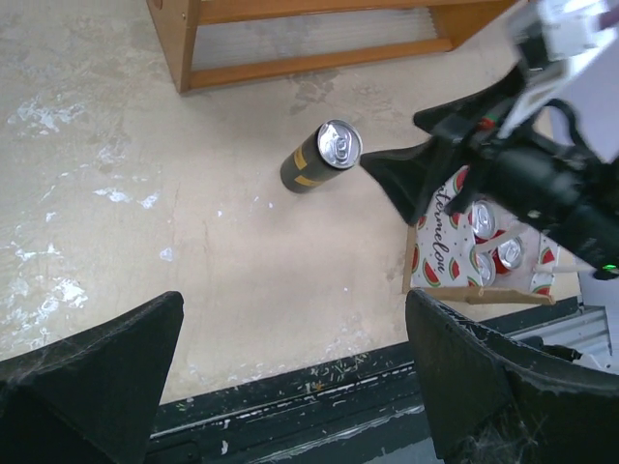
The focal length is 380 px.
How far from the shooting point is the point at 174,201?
480 millimetres

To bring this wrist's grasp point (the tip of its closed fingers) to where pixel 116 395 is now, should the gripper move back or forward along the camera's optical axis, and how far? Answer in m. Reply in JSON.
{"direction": "back", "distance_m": 0.049}

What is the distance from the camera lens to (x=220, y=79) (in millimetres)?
495

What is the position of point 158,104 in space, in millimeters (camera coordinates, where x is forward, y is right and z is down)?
(484, -202, -169)

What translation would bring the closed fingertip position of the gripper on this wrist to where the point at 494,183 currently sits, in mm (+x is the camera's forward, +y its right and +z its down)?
(112, 133, -61)

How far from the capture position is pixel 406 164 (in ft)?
0.92

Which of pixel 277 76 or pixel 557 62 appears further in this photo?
pixel 277 76

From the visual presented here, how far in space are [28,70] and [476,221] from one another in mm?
588

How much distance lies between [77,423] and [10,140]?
0.47m

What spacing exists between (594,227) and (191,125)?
17.80 inches

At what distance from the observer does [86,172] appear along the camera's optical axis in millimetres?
445

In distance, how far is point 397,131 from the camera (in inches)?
24.56

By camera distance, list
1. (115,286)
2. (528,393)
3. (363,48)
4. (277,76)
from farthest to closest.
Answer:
(363,48) → (277,76) → (115,286) → (528,393)

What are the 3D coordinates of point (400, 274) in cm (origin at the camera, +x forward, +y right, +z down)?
(59.8, 13.7, 6.2)

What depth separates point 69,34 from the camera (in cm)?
45.3

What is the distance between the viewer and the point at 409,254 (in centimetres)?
60.1

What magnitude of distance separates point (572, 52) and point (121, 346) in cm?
24.3

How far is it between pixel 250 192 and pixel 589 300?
0.74 metres

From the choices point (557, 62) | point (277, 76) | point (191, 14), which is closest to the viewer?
point (557, 62)

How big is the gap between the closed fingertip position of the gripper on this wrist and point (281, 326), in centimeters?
38.3

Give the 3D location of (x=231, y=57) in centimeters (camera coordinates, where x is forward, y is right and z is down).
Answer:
(52.8, -11.7, -25.1)

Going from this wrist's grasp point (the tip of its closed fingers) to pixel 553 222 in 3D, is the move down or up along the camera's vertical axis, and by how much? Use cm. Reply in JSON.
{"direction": "up", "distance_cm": 3.3}

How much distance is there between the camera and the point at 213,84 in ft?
1.62

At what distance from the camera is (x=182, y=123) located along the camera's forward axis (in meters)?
0.49

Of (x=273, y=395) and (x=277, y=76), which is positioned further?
(x=277, y=76)

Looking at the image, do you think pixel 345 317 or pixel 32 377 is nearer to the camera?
pixel 32 377

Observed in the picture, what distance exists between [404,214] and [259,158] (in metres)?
0.28
